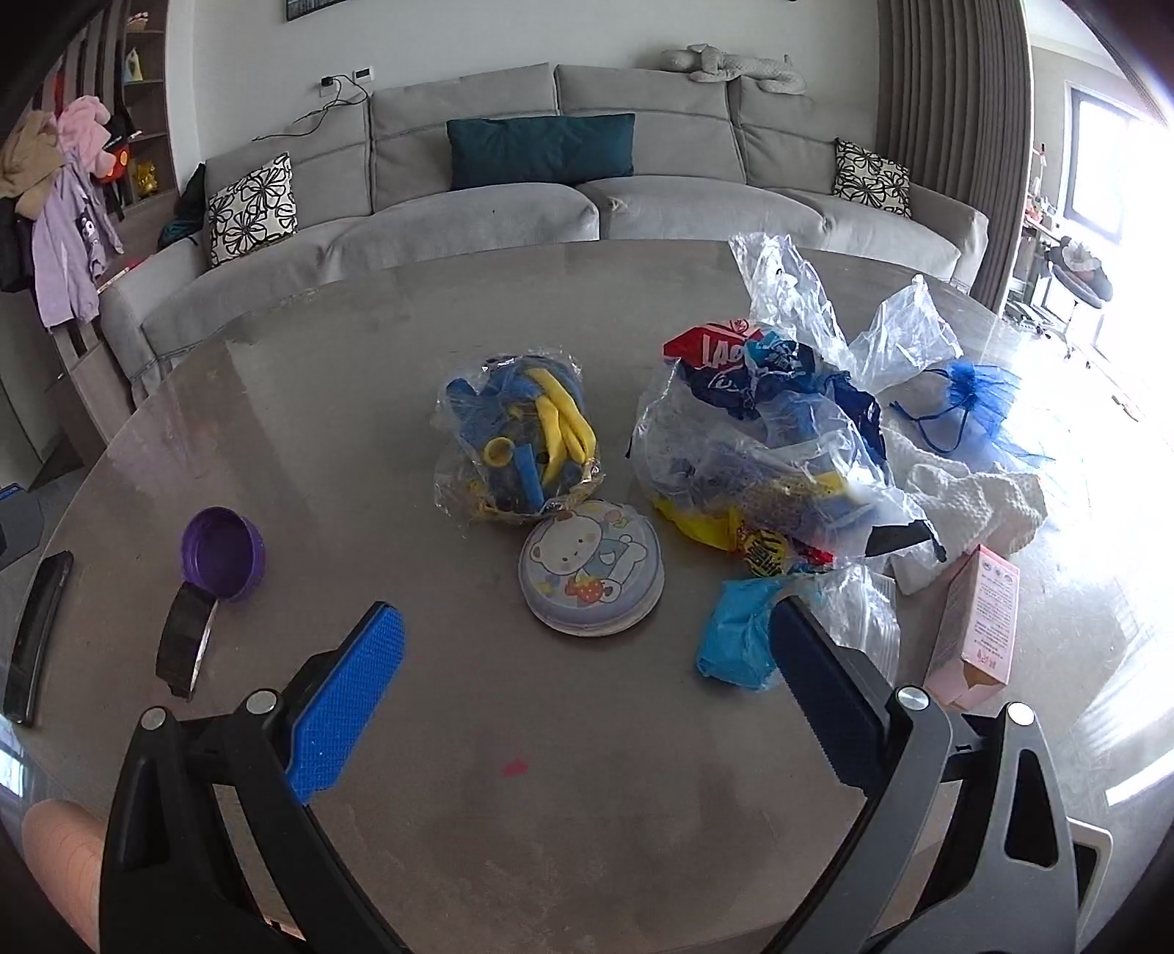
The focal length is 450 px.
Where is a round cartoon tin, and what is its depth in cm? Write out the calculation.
Location: (591, 567)
Endpoints: (527, 603), (658, 540)
Apparent span = √((658 − 527)² + (603 − 540)²) = 145 px
Actual span ≈ 5.4 cm
Depth = focal length × actual span ÷ apparent span = 450 × 5.4 ÷ 145 = 16.8 cm
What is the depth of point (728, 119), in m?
1.312
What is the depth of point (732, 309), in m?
0.371
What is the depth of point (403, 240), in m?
0.953
